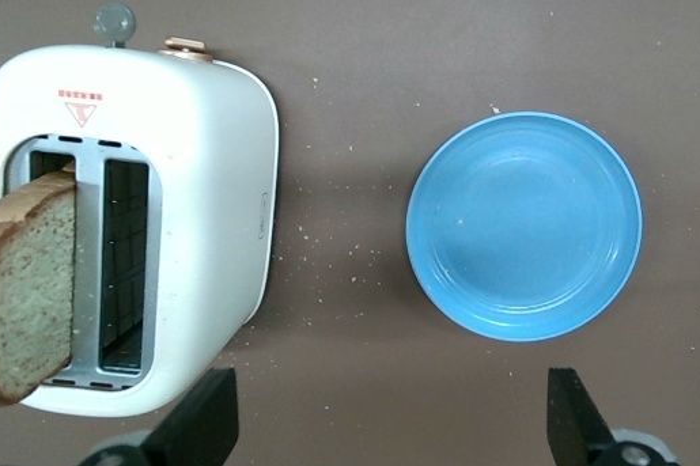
Suppose the wrist-camera picture is spun 180 degrees. Of the toaster seen at x=167, y=132 or the bread slice seen at x=31, y=222, which ends up closer to the image's top?
(A) the bread slice (B) the toaster
Answer: (A) the bread slice
Supposing the image were spun a quarter turn twice, would the bread slice seen at x=31, y=222 lie to the right or left of the toaster seen at x=167, y=132?
(A) left (B) right
Answer: (B) right
If the toaster seen at x=167, y=132 slides left in the image, does the sideways gap between it and the bread slice seen at x=31, y=222 get smaller?
(A) yes (B) no
Answer: (A) yes
After the wrist spins the camera 360 degrees about its viewing axis, where does the blue plate seen at x=523, y=224 appear, right or left?
(A) left (B) right
Answer: (B) right
